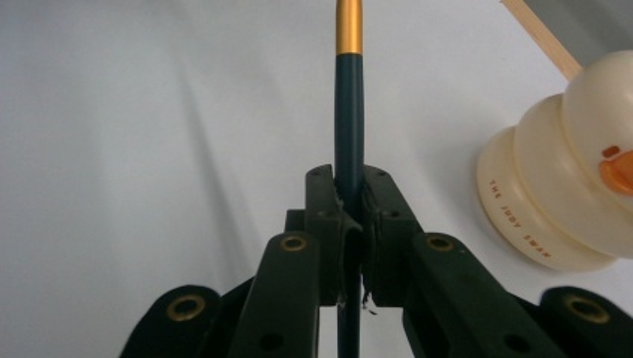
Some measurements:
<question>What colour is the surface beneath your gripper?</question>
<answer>White or pale grey</answer>
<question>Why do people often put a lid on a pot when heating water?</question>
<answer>A lid keeps heat in, so the water boils faster.</answer>
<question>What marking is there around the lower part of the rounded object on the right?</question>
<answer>There is a line of small capital letters printed around it.</answer>
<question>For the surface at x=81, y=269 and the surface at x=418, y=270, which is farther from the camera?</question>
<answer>the surface at x=81, y=269</answer>
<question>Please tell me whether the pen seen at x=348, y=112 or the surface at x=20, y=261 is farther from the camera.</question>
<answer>the surface at x=20, y=261</answer>
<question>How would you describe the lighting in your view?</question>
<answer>Fairly dim and soft</answer>
